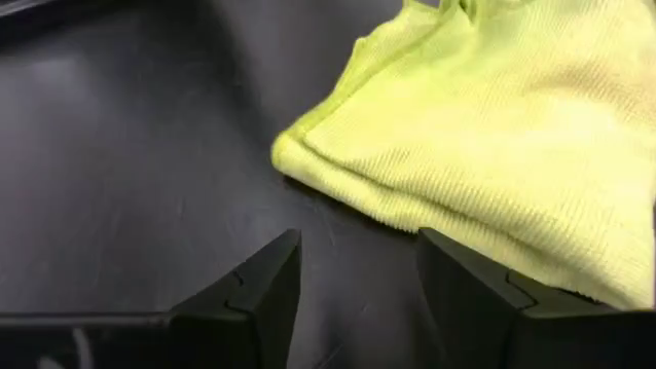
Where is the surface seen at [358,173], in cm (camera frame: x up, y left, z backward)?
(0.5, -1.2, -13.6)

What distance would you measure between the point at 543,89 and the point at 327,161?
0.305ft

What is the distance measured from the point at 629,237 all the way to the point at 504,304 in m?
0.08

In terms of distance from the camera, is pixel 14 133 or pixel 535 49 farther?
pixel 14 133

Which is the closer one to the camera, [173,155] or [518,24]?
[518,24]

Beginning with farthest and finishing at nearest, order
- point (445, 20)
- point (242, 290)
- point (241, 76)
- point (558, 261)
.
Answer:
point (241, 76), point (445, 20), point (558, 261), point (242, 290)

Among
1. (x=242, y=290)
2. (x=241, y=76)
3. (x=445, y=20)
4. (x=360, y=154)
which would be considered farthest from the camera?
(x=241, y=76)

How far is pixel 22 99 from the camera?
0.746ft

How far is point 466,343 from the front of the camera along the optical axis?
75mm

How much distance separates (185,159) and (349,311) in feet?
0.39

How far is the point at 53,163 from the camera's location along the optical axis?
7.52 inches

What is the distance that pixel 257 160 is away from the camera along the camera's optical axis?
0.17 m

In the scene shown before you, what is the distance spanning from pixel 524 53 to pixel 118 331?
0.16 meters

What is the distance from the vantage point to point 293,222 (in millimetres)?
151

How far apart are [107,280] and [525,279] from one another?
0.535 ft

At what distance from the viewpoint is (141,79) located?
0.726 ft

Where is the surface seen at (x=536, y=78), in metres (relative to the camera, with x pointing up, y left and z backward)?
(0.043, -0.085, -0.135)

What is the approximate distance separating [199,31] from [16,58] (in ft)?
0.48

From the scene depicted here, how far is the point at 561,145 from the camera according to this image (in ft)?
0.40

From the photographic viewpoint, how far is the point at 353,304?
0.13m

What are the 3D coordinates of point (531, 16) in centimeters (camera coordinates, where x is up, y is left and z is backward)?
(7.3, -8.8, -14.3)

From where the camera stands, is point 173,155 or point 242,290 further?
point 173,155

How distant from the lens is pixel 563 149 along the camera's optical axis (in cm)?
11.9
